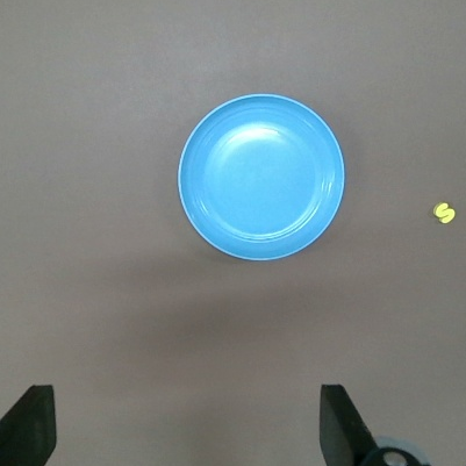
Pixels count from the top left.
Input: Give me the width of the blue plate, please. Answer in inches. Just the number.
Output: 8
